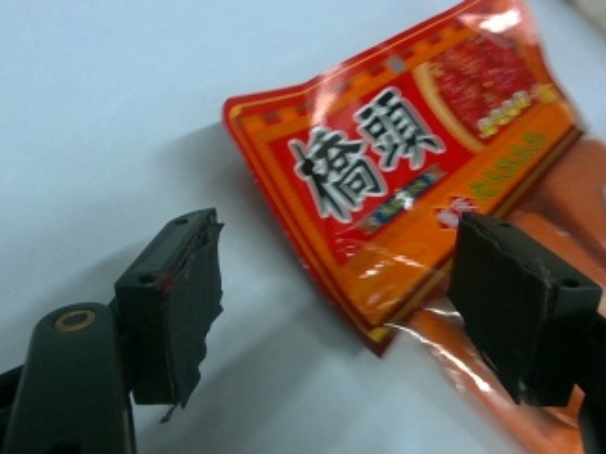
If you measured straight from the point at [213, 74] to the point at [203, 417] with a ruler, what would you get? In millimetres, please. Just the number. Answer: 123
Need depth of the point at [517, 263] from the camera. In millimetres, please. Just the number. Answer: 77
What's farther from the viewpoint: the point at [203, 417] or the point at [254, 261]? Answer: point at [254, 261]
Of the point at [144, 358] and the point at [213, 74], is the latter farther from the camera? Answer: yep
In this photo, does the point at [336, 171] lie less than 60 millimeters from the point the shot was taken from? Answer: nope
